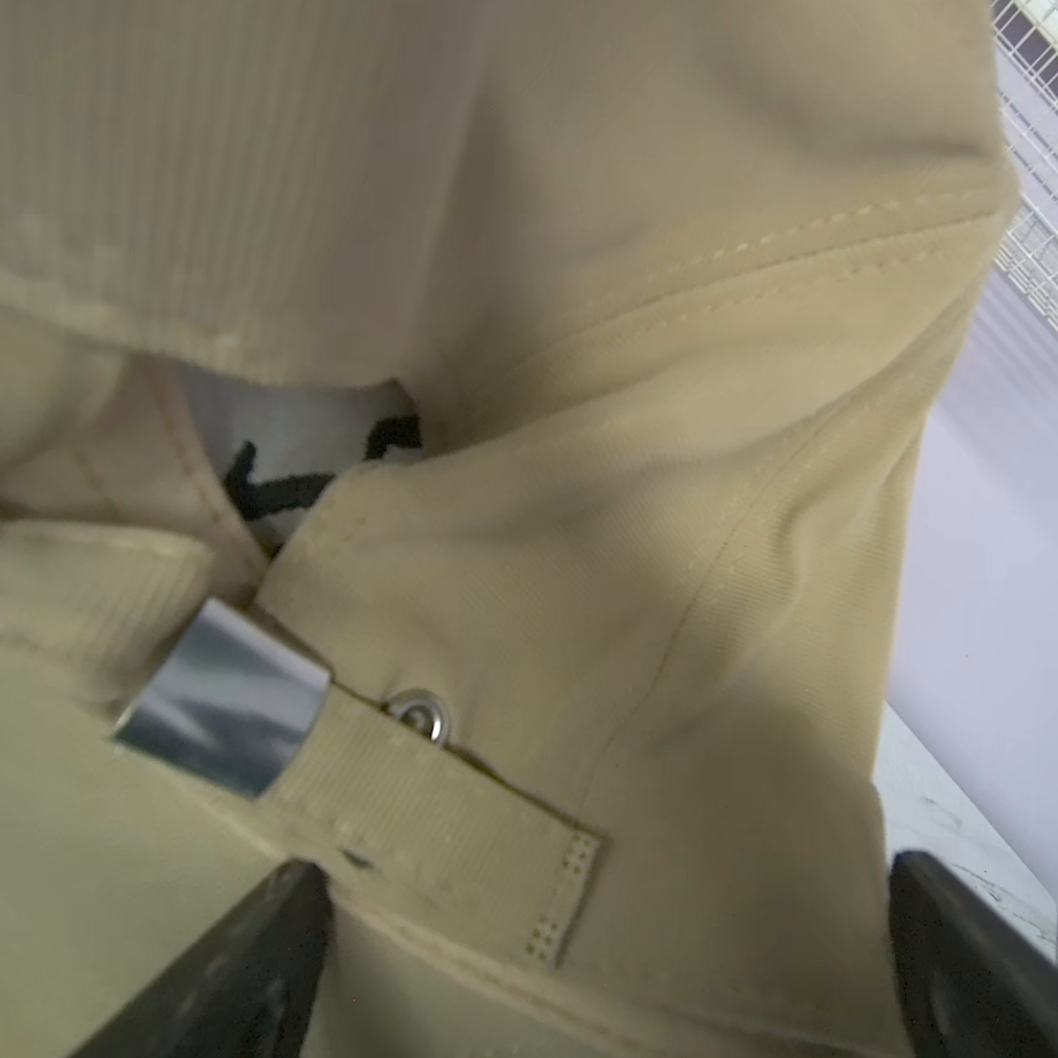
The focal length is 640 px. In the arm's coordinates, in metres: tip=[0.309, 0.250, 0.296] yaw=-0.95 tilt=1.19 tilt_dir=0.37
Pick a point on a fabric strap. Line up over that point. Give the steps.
Fabric strap: at (449, 819)
Going straight down, the gripper lands at: (594, 892)
Gap right in the image ≈ -0.023 m
Gap up in the image ≈ 0.008 m
Image right, in the arm's axes = (cos(yaw), sin(yaw)) = (cos(-0.95), sin(-0.95)) = (0.582, -0.813)
Image up, in the arm's axes = (-sin(yaw), cos(yaw)) = (0.813, 0.582)
Move = gap right × image right + gap up × image up = -0.023 × (0.582, -0.813) + 0.008 × (0.813, 0.582) = (-0.007, 0.023) m
Target = tip + move = (0.309, 0.250) + (-0.007, 0.023) = (0.302, 0.273) m
Distance to move = √((-0.007)² + 0.023²) = 0.024 m
Lined up before moving (within 0.02 m)? 0.024 ≥ 0.02, so no
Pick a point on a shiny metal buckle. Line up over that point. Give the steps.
Shiny metal buckle: at (221, 706)
Going straight down, the gripper lands at: (594, 892)
Gap right in the image ≈ -0.057 m
Gap up in the image ≈ 0.016 m
Image right, in the arm's axes = (cos(yaw), sin(yaw)) = (cos(-0.95), sin(-0.95)) = (0.582, -0.813)
Image up, in the arm's axes = (-sin(yaw), cos(yaw)) = (0.813, 0.582)
Move = gap right × image right + gap up × image up = -0.057 × (0.582, -0.813) + 0.016 × (0.813, 0.582) = (-0.020, 0.056) m
Target = tip + move = (0.309, 0.250) + (-0.020, 0.056) = (0.289, 0.306) m
Distance to move = √((-0.020)² + 0.056²) = 0.059 m
Lined up before moving (within 0.02 m)? 0.059 ≥ 0.02, so no
